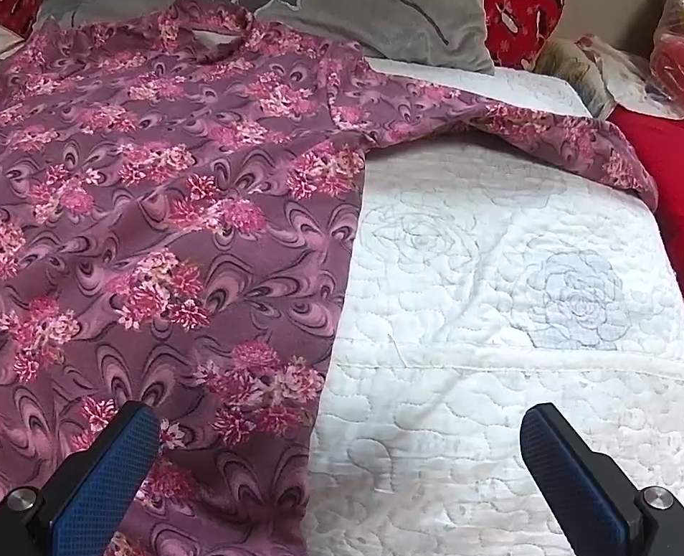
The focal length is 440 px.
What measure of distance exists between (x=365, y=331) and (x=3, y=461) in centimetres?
23.1

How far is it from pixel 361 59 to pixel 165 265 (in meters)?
0.338

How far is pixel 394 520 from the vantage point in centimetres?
21.8

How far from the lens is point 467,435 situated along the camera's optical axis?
0.744 feet

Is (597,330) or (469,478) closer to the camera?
(469,478)

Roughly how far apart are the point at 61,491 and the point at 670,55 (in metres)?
0.942

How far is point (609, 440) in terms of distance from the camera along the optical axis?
226 mm

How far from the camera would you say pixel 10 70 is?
0.398 metres

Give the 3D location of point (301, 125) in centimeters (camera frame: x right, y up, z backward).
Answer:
(-3.6, 13.8, -38.5)

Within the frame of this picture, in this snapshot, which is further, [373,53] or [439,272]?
[373,53]

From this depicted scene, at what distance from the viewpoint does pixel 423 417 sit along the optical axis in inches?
9.08

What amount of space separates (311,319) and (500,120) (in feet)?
0.823

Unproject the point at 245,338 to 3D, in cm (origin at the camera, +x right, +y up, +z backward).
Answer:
(-5.5, -3.5, -24.8)

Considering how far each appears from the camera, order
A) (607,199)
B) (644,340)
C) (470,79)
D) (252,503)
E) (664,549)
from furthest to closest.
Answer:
(470,79) > (607,199) > (644,340) > (252,503) > (664,549)

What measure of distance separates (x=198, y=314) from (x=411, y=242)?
14.9cm

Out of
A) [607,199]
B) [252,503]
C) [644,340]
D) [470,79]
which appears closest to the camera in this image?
[252,503]

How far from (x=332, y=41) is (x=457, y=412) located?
42.9 centimetres

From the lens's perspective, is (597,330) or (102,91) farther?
(102,91)

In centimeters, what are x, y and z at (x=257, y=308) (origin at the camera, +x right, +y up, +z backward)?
(-5.0, -1.8, -25.8)

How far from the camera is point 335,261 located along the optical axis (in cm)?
28.6

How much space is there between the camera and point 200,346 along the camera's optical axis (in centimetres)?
24.2

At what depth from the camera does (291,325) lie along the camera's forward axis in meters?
0.254

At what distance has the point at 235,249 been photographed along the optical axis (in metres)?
0.278
